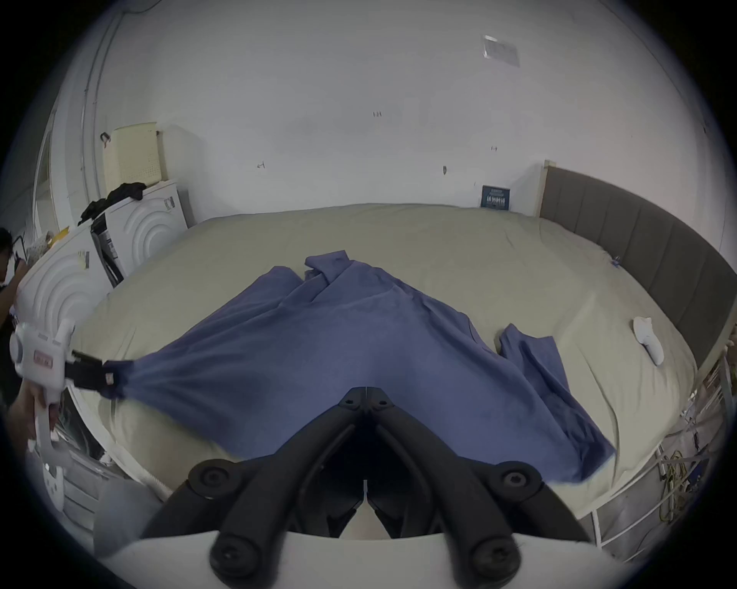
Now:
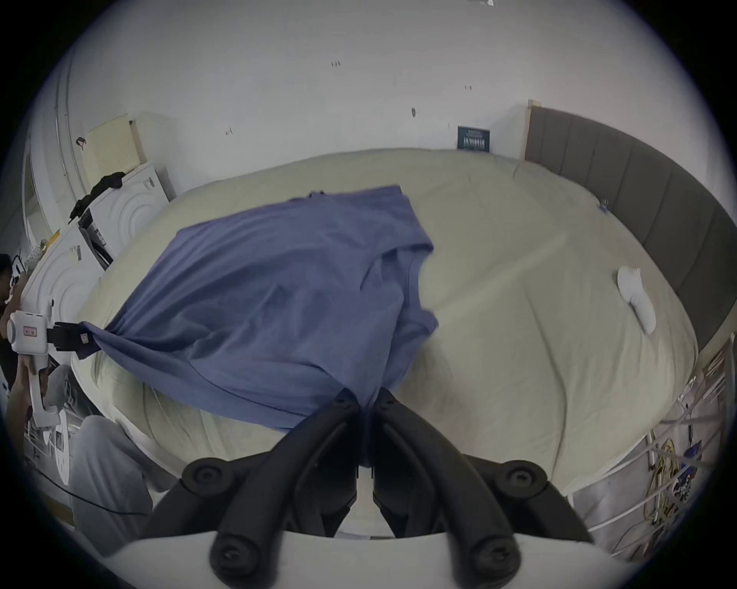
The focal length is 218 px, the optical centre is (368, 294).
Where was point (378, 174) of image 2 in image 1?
[430, 235]
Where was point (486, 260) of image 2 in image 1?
[551, 326]
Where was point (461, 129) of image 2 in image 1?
[485, 188]
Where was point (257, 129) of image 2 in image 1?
[291, 167]
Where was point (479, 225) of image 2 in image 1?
[536, 293]
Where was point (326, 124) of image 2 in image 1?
[361, 173]
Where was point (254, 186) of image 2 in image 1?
[296, 229]
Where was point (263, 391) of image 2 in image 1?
hidden
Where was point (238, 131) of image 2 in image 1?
[270, 166]
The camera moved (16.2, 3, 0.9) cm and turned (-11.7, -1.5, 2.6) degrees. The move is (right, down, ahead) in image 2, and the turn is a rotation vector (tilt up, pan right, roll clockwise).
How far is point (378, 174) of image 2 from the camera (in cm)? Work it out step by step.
Match in image 1: (430, 235)
Lens distortion: too large to triangulate
Estimated depth ≈ 55.3 cm
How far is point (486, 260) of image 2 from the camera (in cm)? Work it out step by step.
Match in image 1: (551, 326)
Lens distortion: too large to triangulate
Estimated depth ≈ 28.2 cm
